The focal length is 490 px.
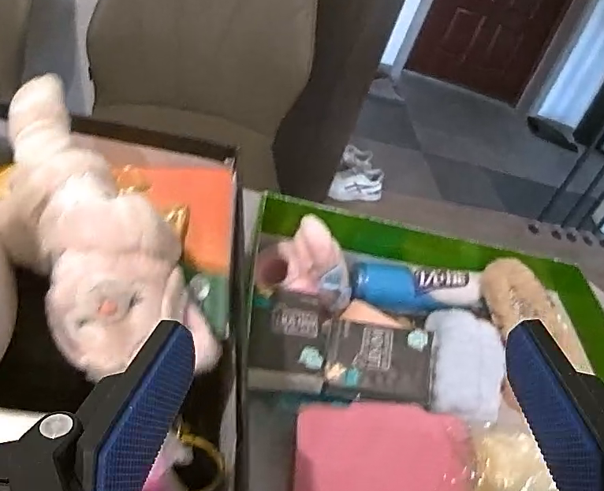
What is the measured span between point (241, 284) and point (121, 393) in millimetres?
131

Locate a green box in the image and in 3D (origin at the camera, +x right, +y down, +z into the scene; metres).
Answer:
(417, 239), at (0.084, -0.003, 0.349)

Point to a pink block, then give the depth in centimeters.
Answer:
(381, 454), 24.2 centimeters

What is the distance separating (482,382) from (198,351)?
0.195 metres

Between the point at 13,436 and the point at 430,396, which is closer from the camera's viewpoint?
the point at 13,436

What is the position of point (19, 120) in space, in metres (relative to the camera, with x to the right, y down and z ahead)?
(-0.120, -0.048, 0.176)

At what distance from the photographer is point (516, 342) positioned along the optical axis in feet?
0.359

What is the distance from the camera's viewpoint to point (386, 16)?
1.035 metres

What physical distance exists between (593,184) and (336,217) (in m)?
2.076

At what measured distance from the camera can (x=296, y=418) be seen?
25.1cm

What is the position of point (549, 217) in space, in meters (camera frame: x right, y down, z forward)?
(1.126, -0.107, 2.034)

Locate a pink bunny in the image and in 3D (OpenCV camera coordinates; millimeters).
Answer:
[97, 257], at (-72, 5, 161)

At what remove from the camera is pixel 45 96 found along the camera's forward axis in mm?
182

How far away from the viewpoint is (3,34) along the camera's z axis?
0.800m

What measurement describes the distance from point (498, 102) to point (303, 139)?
7.025 ft

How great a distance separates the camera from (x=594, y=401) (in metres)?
0.078

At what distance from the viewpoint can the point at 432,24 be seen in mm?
2527

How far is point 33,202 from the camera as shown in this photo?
16.6 cm

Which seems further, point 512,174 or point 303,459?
point 512,174

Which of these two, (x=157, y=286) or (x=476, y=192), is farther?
(x=476, y=192)

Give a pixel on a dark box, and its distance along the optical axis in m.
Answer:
(168, 135), 0.266 m
